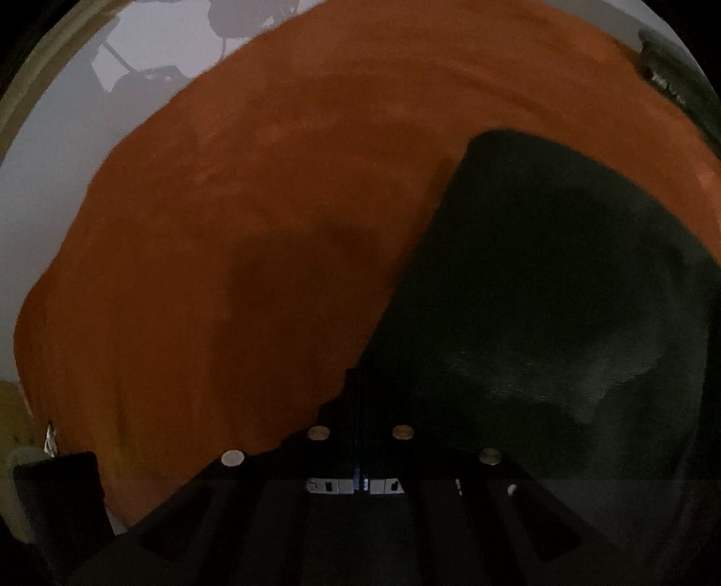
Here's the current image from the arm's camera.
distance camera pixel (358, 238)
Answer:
17.9 cm
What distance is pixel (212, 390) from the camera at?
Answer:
17.0 cm
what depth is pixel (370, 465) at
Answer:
7.6 cm
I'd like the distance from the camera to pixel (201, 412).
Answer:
16.7 cm
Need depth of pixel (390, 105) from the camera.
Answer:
21.3 cm
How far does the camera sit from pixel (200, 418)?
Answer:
16.6 cm
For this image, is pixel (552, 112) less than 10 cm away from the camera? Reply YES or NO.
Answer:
NO
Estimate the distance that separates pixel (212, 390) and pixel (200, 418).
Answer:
2.6 cm
